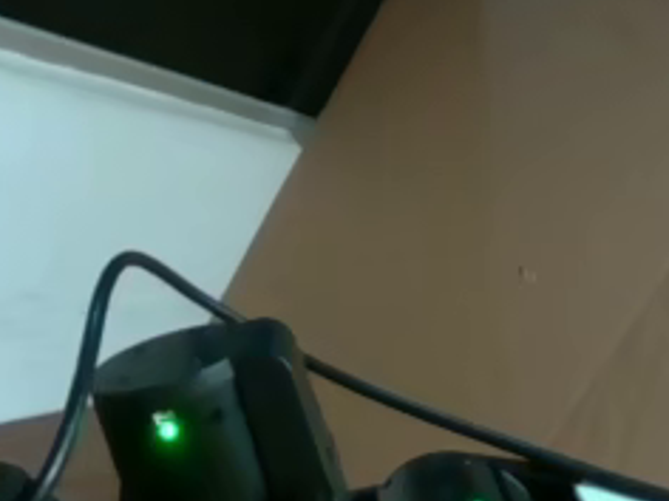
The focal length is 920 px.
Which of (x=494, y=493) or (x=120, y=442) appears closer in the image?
(x=120, y=442)

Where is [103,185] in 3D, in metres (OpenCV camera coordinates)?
(-0.216, -0.061, 0.838)

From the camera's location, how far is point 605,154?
1026 mm

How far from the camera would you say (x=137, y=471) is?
27.9cm

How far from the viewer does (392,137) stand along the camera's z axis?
3.649 ft

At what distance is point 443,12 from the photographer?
1.09m

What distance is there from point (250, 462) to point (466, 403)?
0.81 m

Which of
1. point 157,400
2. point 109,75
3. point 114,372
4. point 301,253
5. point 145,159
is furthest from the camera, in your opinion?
point 301,253

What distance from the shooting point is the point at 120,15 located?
3.263 ft

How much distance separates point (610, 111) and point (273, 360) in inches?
32.16

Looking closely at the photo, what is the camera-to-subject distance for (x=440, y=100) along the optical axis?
3.580 feet

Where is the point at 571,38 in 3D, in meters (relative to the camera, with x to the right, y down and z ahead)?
(0.244, -0.226, 1.041)

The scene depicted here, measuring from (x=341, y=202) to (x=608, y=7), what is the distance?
0.35 metres

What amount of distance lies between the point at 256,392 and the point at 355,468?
2.801ft

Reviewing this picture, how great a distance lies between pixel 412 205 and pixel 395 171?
4.6cm

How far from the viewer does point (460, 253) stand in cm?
107.9

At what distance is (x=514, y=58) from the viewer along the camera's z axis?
1.06 meters

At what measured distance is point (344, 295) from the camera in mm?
1126

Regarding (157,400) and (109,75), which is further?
(109,75)

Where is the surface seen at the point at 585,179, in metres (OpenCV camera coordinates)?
(0.256, -0.074, 1.032)

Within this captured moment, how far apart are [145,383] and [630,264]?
81.8 centimetres

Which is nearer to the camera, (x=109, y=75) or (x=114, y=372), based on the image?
(x=114, y=372)

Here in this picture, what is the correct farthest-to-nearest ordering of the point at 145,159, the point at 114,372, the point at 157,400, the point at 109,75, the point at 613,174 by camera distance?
the point at 613,174, the point at 145,159, the point at 109,75, the point at 114,372, the point at 157,400
